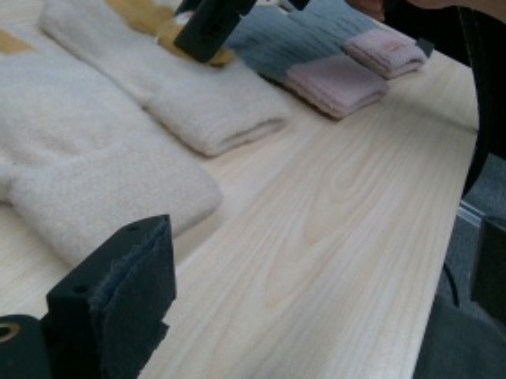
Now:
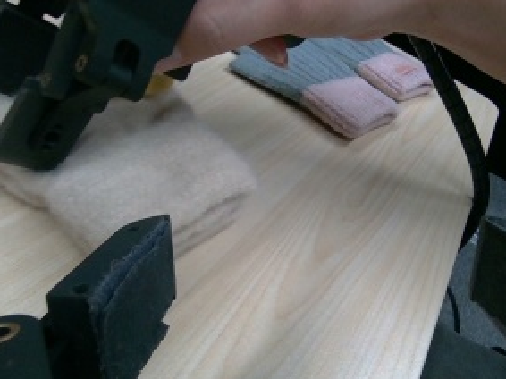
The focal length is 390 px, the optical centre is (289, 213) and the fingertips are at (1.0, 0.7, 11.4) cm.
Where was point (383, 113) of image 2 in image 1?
[371, 91]
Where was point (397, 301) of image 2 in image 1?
[392, 282]
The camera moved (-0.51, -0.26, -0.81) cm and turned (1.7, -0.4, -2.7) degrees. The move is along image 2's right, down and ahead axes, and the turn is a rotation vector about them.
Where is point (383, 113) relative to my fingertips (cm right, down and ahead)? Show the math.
In image 1: (371, 91)
Lens distortion: small
With the camera's turn undone = (371, 91) rotated by (-1.7, 0.4, 2.7) degrees = (378, 107)
Disparity in y = 107 - 113 = -6 px, too small to triangulate
Depth by eye: about 30.3 cm
Right of the camera = (x - centre x) * depth / focal length = (383 - 289) * 30.3 / 390 = 7.3 cm
Down from the camera = (y - centre y) * depth / focal length = (113 - 213) * 30.3 / 390 = -7.8 cm
Offset = (right, down, depth) - fingertips = (7.3, -7.8, 30.3) - (1.0, 0.7, 11.4) = (6.3, -8.5, 18.9) cm
Would closing now pinch that exact spot? no
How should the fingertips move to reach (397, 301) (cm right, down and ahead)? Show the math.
In image 1: (392, 282)
Lens distortion: small
With the camera's turn undone = (392, 282) rotated by (-1.7, 0.4, 2.7) degrees = (392, 299)
Disparity in x = 392 - 397 = -5 px, too small to triangulate
Depth by eye: about 20.0 cm
Right of the camera = (x - centre x) * depth / focal length = (397 - 289) * 20.0 / 390 = 5.5 cm
Down from the camera = (y - centre y) * depth / focal length = (301 - 213) * 20.0 / 390 = 4.5 cm
Offset = (right, down, depth) - fingertips = (5.5, 4.5, 20.0) - (1.0, 0.7, 11.4) = (4.5, 3.8, 8.6) cm
Would closing now pinch that exact spot? no
